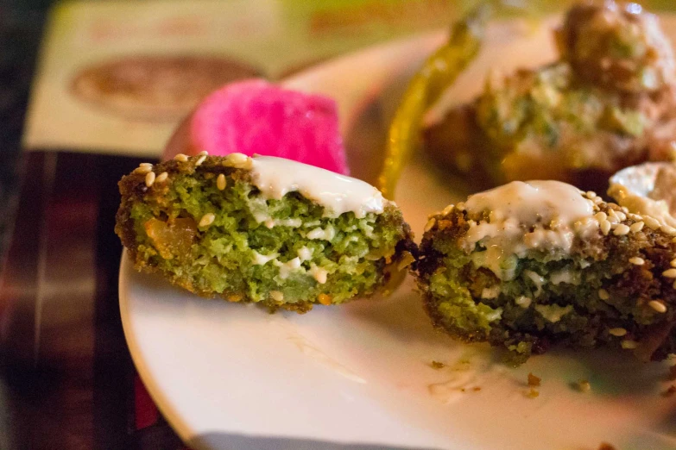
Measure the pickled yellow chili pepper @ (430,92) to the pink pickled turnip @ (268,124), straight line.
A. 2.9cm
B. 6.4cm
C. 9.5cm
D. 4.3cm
D
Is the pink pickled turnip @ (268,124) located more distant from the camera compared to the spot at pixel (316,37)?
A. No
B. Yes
A
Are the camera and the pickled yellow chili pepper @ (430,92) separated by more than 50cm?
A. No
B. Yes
A
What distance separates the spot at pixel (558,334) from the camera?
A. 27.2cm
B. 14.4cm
B
